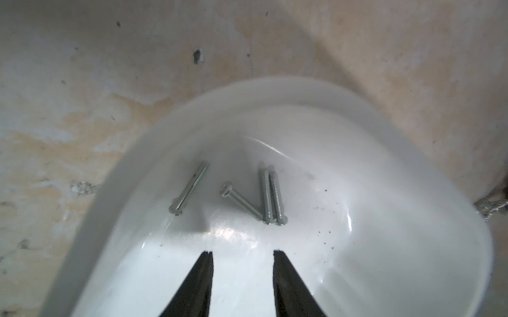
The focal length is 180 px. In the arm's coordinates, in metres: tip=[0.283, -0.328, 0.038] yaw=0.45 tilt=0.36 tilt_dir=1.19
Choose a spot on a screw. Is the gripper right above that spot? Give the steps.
Screw: at (178, 204)
Where the gripper would land: (238, 234)
Offset right in the picture: about -0.034 m
Offset up in the picture: about 0.024 m
Picture right, in the arm's axes = (cos(yaw), sin(yaw)) = (cos(0.45), sin(0.45)) = (0.900, 0.435)
Picture up, in the arm's axes = (-sin(yaw), cos(yaw)) = (-0.435, 0.900)
Move = offset right * picture right + offset up * picture up = -0.034 * (0.900, 0.435) + 0.024 * (-0.435, 0.900) = (-0.041, 0.007) m
Target = tip + move = (0.283, -0.328) + (-0.041, 0.007) = (0.242, -0.321) m
Distance to move = sqrt((-0.041)^2 + 0.007^2) = 0.042 m
Lined up (within 0.02 m)? 0.042 >= 0.02, so no
